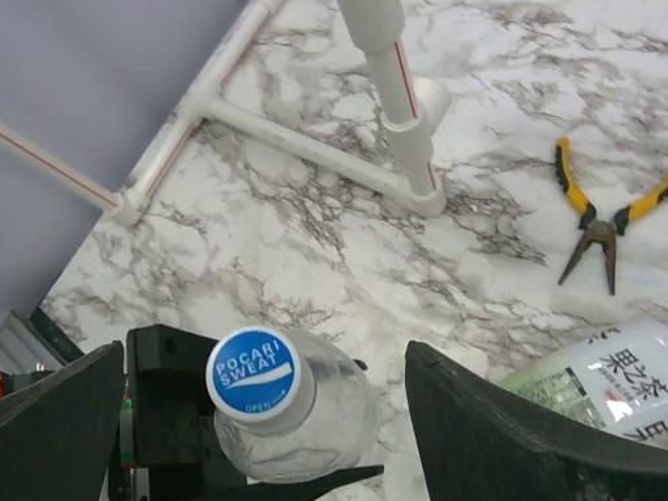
What's the distance between the gripper's fingertips and the yellow-handled pliers? In centimeters, please. Number only.

44.0

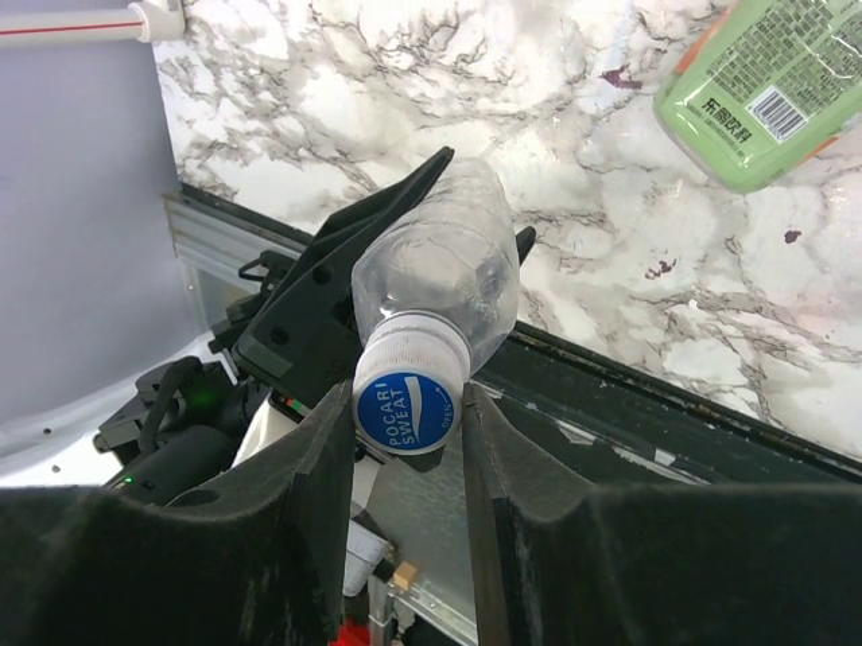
What's the distance between the gripper's fingertips and the white cap at pixel (x=411, y=377)? In centimeters, please. Number only.

2.2

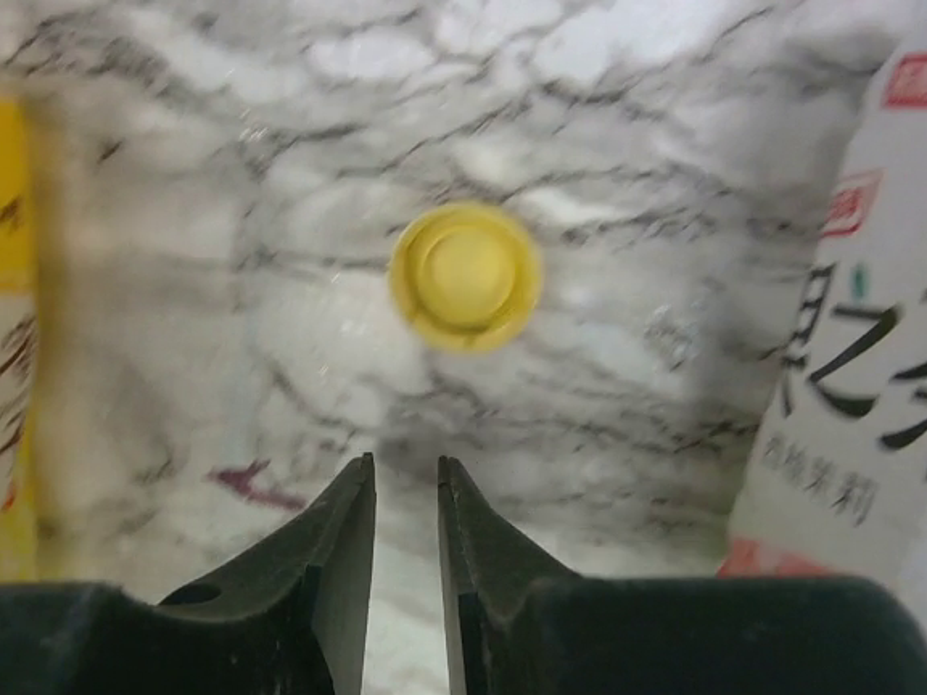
What's the distance between the gripper's fingertips and the yellow cap? In centimeters, please. Number only.

4.8

